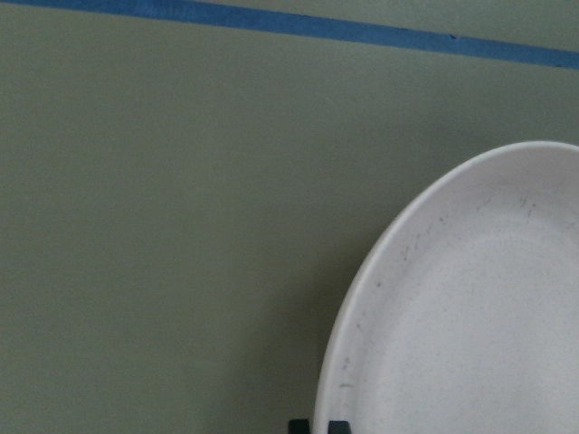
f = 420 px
Please verify whether the lens is less than 12 centimetres from the spot at (x=309, y=229). Reply YES or NO.
=> NO
camera to the spot at (x=337, y=99) distance pls
Tell me briefly.
=> The distance between the lens and the spot at (x=337, y=99) is 19.2 centimetres.
In this picture, how far from the camera is the spot at (x=375, y=42)? Tell me briefly.
=> The range from the camera to the spot at (x=375, y=42) is 19.8 centimetres.
At what distance from the camera does the spot at (x=49, y=143) appear? Tell me briefly.
=> Relative to the camera, the spot at (x=49, y=143) sits at a depth of 16.1 centimetres.
How far is the spot at (x=457, y=277) from where the picture was taken? Tell me briefly.
=> The spot at (x=457, y=277) is at a depth of 18.8 centimetres.
Distance of the spot at (x=205, y=363) from the lens? Tell me briefly.
=> From the viewpoint of this photo, the spot at (x=205, y=363) is 17.1 centimetres away.
